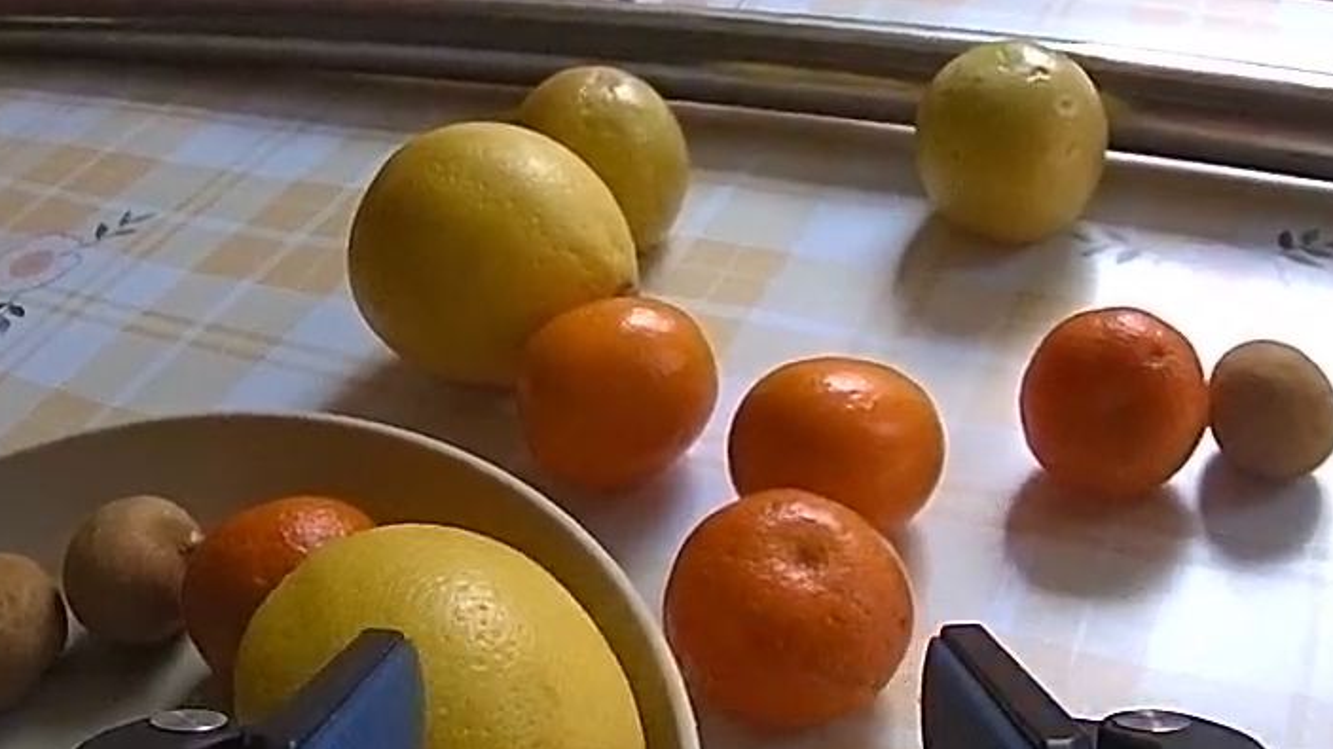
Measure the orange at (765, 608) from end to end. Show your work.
Actual size ≈ 3.9 cm
Edges: (664, 608), (913, 608)
Apparent size = 913 − 664 = 249 px
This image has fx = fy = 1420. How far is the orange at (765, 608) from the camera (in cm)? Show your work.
Depth = focal length × actual size / apparent size = 1420 × 3.9 / 249 = 22.2 cm
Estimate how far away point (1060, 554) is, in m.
0.252
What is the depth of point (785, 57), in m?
0.387
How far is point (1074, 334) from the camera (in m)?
0.257
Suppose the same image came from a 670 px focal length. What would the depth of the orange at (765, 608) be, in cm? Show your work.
Depth = focal length × actual size / apparent size = 670 × 3.9 / 249 = 10.5 cm
